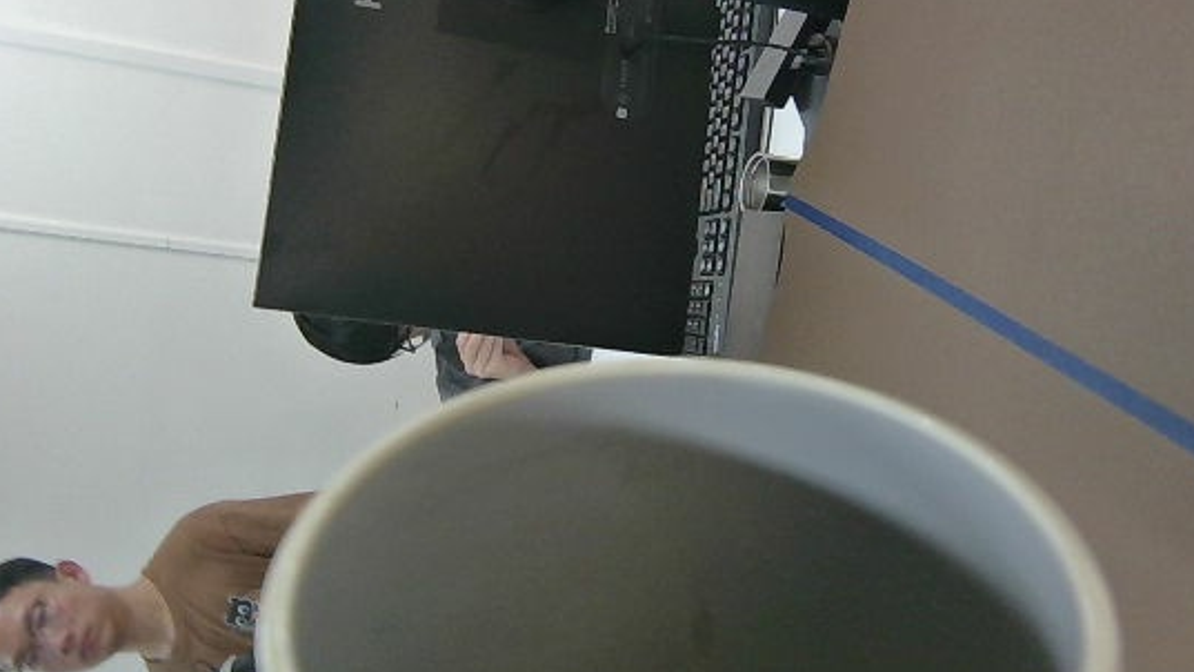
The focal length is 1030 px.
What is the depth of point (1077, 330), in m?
0.442
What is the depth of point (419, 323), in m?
0.720
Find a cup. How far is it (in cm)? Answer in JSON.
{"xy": [637, 581], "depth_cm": 15.5}
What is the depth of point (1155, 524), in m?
0.391
